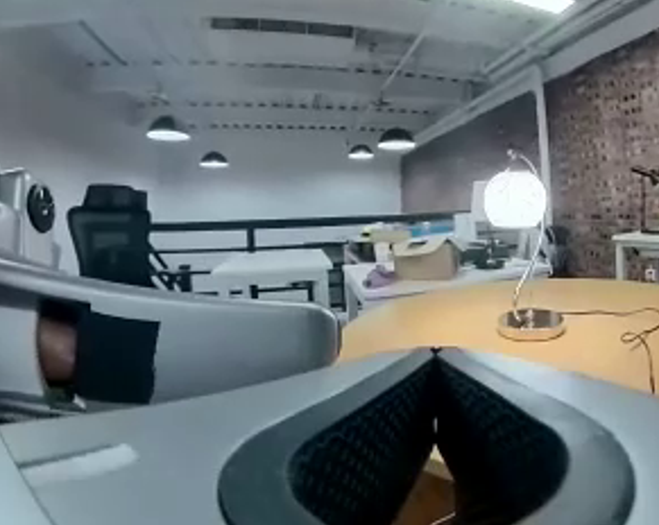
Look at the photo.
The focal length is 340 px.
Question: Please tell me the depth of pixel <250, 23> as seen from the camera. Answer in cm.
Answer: roughly 277 centimetres

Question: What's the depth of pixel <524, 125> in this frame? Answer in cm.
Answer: roughly 332 centimetres

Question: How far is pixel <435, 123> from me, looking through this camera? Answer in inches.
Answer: roughly 196 inches

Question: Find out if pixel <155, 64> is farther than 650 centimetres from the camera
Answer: no

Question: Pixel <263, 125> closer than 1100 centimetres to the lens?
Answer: yes

